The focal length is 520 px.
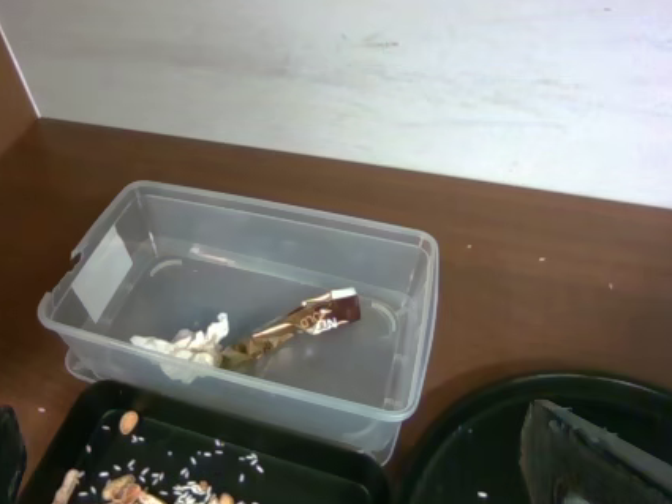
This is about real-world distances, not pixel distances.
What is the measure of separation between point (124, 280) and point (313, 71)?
1.092 ft

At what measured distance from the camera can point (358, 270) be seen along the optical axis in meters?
0.53

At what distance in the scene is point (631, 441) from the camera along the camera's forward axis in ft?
1.53

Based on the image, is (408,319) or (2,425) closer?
(2,425)

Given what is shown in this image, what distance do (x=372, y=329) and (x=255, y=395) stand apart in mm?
168

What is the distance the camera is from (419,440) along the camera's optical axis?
0.44m

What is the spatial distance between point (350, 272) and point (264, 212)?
109 mm

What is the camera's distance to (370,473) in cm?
41.3

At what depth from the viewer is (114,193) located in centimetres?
65.1

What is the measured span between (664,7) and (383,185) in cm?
32.8

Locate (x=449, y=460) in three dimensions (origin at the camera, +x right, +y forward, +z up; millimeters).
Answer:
(94, 443, -175)

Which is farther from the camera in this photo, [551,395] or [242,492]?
[551,395]

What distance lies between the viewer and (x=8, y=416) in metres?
0.09

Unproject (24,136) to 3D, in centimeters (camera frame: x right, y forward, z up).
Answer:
(-47.1, 72.5, 17.5)

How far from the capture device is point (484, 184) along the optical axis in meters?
0.69

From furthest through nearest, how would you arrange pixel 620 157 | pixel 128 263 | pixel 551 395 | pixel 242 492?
pixel 620 157, pixel 128 263, pixel 551 395, pixel 242 492

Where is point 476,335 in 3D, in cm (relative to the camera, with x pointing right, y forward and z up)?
(13.9, 53.4, -8.4)

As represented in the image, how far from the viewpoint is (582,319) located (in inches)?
21.84

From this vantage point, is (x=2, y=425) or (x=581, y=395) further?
(x=581, y=395)

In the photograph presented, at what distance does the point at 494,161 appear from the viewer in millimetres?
669

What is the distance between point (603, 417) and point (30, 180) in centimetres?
72.1

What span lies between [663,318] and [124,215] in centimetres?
55.8

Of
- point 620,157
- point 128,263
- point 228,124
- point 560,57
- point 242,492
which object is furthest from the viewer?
point 228,124
